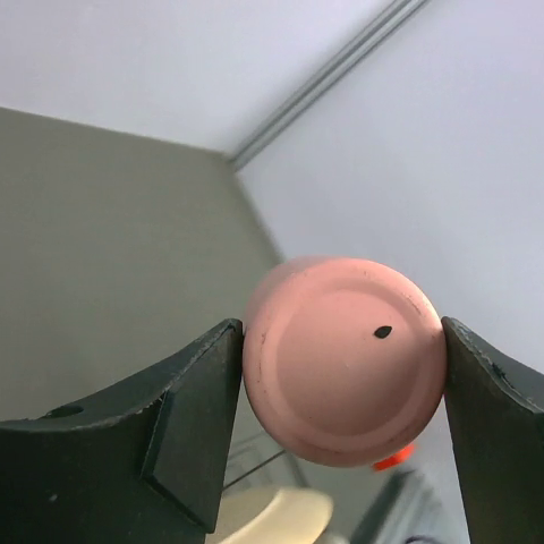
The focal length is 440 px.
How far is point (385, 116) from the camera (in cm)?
78.7
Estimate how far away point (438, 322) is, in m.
0.134
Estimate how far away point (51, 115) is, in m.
0.594
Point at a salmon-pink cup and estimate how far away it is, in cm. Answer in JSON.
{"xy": [346, 340], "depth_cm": 12.8}
